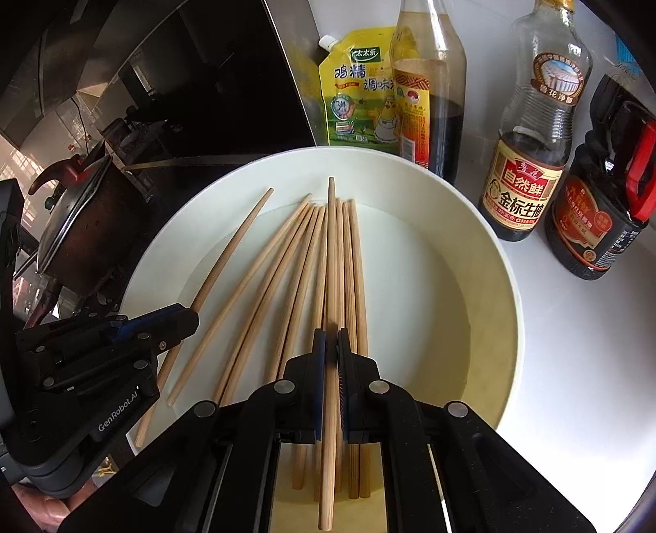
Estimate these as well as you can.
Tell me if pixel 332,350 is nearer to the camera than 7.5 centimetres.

No

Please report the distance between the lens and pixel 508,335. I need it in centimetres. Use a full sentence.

The estimated depth of pixel 508,335 from the camera is 10.4 centimetres.

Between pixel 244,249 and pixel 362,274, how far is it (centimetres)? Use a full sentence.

Going straight from pixel 362,274 to pixel 244,249 covers 11.9 centimetres.

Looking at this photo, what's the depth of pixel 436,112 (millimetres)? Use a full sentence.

Pixel 436,112 appears at a camera distance of 161 millimetres.

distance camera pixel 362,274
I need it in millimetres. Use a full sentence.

From the lens, pixel 362,274 is about 191 millimetres away.

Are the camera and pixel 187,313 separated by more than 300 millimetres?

No

